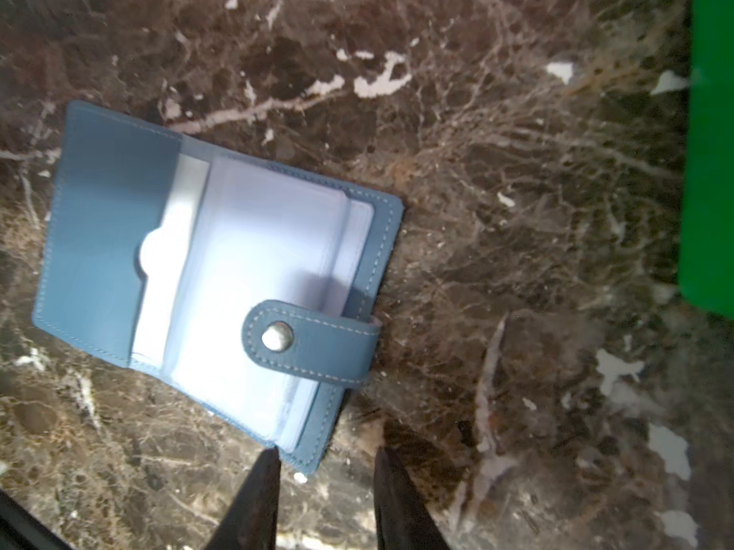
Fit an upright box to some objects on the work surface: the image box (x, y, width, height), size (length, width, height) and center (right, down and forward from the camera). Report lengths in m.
1. blue leather card holder: [33, 101, 370, 373]; [0.162, 0.104, 0.029]; [-0.074, -0.001, 0.124] m

